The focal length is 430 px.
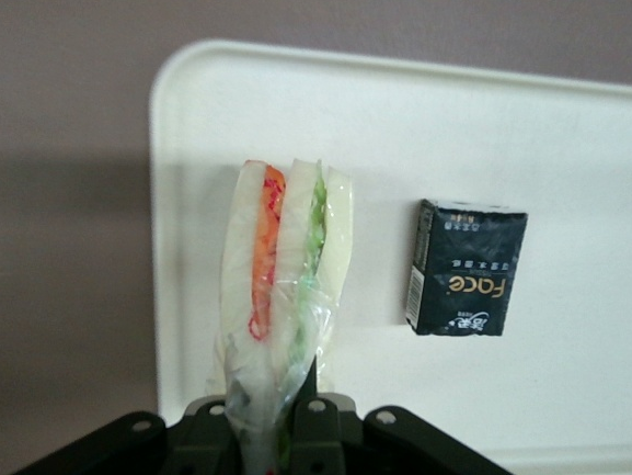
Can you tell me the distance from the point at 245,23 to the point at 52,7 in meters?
0.089

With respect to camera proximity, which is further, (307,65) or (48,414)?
(48,414)

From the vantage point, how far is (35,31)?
0.205 meters

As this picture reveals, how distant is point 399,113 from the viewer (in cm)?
23.0

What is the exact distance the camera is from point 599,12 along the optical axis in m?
0.227

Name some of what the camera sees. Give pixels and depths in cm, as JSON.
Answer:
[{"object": "tray", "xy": [590, 142], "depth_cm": 24.5}, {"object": "small black Face box", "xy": [466, 264], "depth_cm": 22.7}, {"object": "sandwich", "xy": [286, 262], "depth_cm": 14.5}]

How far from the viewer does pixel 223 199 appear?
23.3 cm

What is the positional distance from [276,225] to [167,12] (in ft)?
0.433

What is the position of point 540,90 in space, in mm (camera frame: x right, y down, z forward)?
(127, -83, 234)

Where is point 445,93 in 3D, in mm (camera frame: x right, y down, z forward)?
(71, -79, 230)

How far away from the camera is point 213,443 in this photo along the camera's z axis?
0.330 ft

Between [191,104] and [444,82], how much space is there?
13.5 cm

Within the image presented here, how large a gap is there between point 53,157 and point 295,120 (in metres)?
0.125

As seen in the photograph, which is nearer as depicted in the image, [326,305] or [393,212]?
[326,305]

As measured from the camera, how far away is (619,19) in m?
0.229

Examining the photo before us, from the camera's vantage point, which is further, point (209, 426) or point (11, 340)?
point (11, 340)

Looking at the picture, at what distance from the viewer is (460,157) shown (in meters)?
0.240

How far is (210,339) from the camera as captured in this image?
253mm
